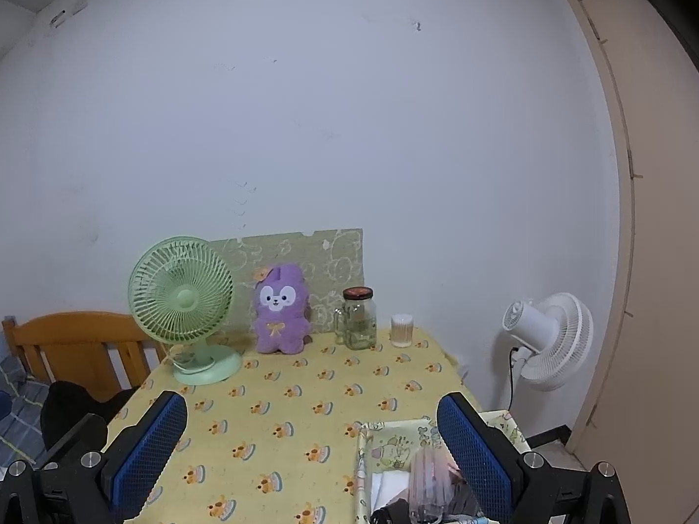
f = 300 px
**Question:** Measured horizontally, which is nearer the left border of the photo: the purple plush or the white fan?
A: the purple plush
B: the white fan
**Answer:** A

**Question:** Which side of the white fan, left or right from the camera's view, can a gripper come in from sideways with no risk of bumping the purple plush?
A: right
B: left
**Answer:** A

